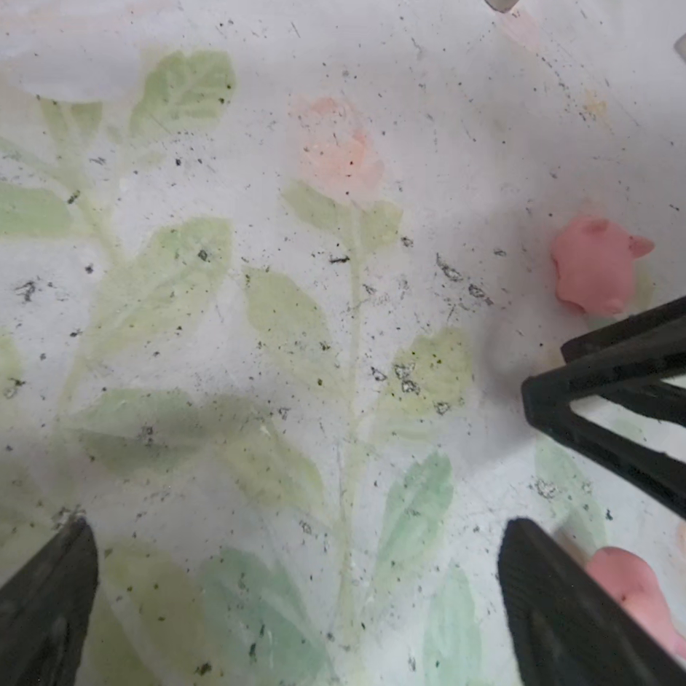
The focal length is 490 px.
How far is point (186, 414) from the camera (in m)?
0.146
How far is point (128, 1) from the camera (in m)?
0.188
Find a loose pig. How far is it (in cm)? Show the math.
Pixel: (598, 263)
Opposite edges: (577, 309), (611, 220)
Apparent span = sqrt((611 - 577)**2 + (309 - 220)**2) = 95 px
True span ~ 4.2 cm
Distance from the camera = focal length * true span / apparent span = 490 * 4.2 / 95 = 21.7 cm
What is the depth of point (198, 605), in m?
0.130
